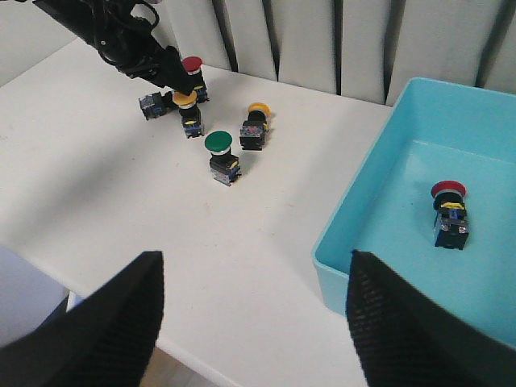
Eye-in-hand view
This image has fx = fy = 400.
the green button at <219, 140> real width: 4 cm
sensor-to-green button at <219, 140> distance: 54 cm
